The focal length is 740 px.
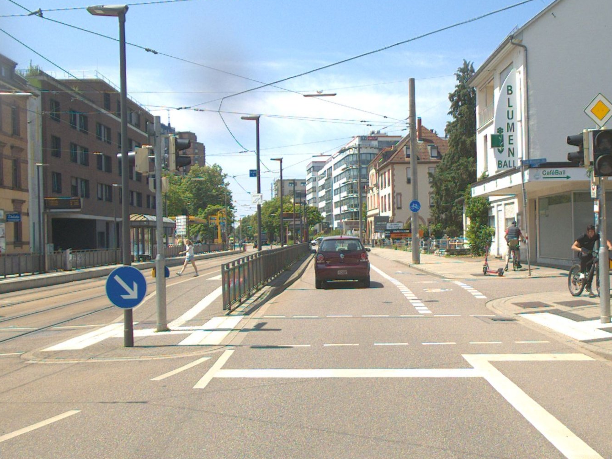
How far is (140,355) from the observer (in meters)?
10.2

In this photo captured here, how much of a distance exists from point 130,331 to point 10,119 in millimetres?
47103

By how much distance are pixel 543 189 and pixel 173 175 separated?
2171 centimetres

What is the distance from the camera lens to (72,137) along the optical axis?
68.1 metres

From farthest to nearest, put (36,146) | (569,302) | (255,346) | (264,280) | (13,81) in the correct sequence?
(36,146)
(13,81)
(264,280)
(569,302)
(255,346)

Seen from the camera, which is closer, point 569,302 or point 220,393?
point 220,393

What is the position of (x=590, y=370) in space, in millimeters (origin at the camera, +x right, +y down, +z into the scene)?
(3297, 1553, 8341)

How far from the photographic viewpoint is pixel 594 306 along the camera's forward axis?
46.0ft

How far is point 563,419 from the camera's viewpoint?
6116mm

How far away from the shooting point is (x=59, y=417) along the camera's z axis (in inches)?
259

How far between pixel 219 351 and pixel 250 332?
171cm

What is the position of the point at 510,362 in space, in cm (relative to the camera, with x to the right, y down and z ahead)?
(252, 156, 895)

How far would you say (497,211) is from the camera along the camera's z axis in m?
39.2

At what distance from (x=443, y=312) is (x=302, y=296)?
17.5 feet

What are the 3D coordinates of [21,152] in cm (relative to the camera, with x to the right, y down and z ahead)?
(-2129, -553, 5694)

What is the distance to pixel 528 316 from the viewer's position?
13888 millimetres

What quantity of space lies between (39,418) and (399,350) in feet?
16.3

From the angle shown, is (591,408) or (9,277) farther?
(9,277)

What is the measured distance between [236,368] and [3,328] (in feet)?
25.9

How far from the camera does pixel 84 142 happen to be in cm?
7137

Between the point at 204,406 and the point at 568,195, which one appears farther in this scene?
the point at 568,195

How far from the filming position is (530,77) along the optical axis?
33.3m

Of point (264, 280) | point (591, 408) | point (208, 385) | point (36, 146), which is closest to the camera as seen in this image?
point (591, 408)
